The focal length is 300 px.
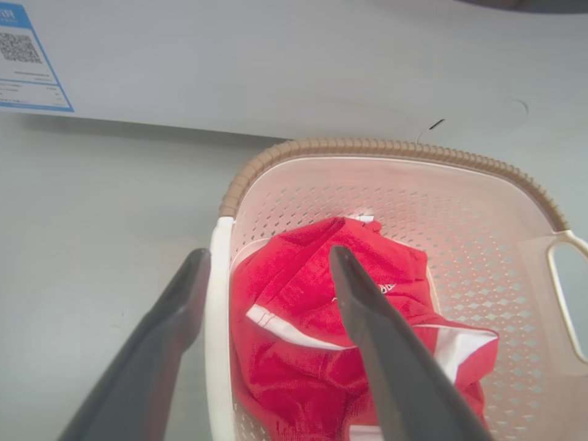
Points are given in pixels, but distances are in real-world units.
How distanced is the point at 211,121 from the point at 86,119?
0.409ft

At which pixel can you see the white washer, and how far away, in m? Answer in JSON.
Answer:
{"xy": [277, 61], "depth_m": 0.238}

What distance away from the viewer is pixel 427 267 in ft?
1.153

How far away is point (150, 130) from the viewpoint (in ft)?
1.011

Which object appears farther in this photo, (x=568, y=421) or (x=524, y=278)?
(x=524, y=278)

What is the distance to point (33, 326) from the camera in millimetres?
223

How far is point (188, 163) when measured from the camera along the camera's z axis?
1.024ft

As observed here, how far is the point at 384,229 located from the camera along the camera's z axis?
1.073 feet

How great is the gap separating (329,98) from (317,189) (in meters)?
0.102

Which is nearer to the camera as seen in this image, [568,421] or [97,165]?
[568,421]

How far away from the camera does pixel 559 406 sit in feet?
0.732

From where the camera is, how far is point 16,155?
256 mm

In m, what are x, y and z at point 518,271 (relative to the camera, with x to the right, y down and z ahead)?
(0.203, 0.047, 0.274)

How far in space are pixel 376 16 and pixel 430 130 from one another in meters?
0.170

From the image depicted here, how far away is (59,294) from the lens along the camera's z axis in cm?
23.6

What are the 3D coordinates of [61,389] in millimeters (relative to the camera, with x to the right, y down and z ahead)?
(-187, 136, 216)

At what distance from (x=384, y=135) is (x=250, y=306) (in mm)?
240
